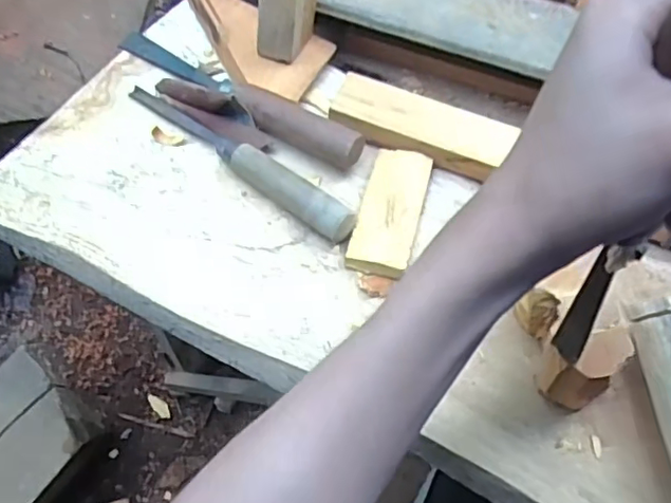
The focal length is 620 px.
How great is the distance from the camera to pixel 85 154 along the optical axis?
0.527 meters

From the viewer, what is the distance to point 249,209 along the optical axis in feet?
1.673

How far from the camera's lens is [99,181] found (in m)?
0.513

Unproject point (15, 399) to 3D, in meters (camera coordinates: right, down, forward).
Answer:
(-0.436, 0.202, 0.834)

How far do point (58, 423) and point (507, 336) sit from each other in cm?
65.5

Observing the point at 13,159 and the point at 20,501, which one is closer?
the point at 13,159

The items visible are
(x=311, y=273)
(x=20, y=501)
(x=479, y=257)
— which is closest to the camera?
(x=479, y=257)

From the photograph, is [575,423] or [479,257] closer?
[479,257]

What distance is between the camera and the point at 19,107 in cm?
91.7

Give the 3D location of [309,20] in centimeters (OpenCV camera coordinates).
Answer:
(-2.4, -20.6, 55.4)

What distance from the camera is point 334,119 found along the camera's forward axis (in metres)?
0.528

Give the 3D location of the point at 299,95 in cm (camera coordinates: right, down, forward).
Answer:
(-3.2, -13.8, 55.0)

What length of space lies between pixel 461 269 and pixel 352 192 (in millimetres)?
290

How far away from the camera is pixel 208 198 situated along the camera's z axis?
1.690 ft

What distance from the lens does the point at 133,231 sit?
0.493 meters

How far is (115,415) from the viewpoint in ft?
3.375

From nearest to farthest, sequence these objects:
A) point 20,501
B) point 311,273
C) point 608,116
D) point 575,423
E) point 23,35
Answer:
point 608,116, point 575,423, point 311,273, point 20,501, point 23,35

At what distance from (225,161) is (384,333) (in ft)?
1.031

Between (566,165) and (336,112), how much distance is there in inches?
13.31

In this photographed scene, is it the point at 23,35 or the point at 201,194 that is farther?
the point at 23,35

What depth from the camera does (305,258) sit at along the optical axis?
19.29 inches

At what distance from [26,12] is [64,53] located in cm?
10.7

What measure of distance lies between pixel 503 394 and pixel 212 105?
32.6 cm
